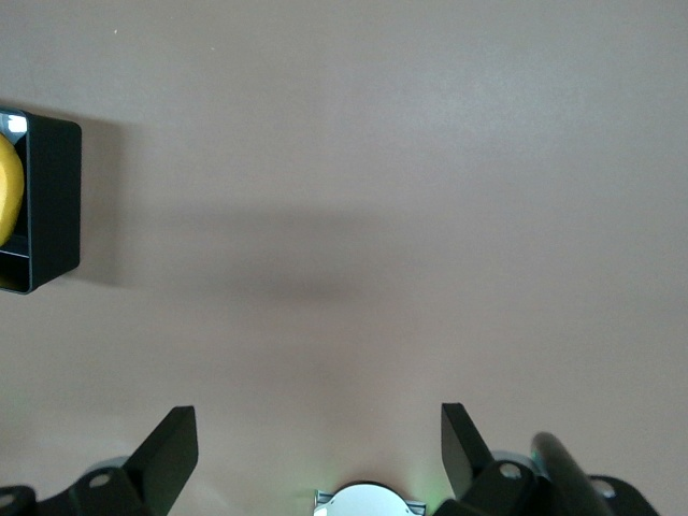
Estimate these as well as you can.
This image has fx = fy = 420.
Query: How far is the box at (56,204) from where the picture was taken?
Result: 56.7 cm from the camera.
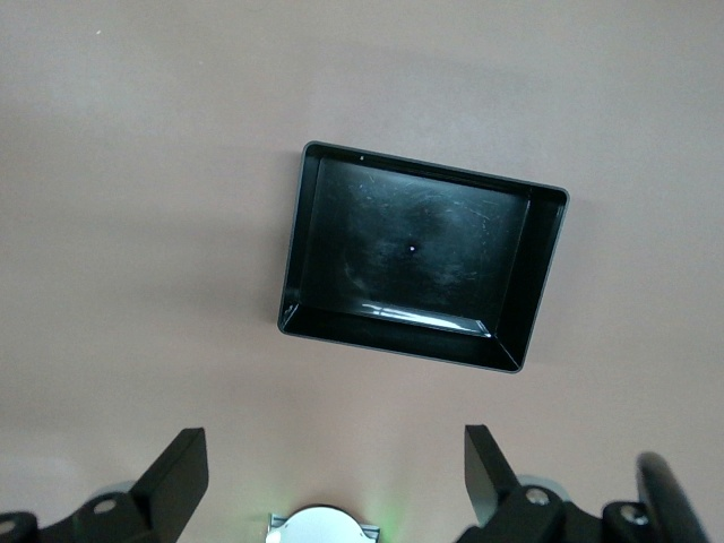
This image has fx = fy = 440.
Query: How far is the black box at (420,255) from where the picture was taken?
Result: 63.4 cm from the camera.
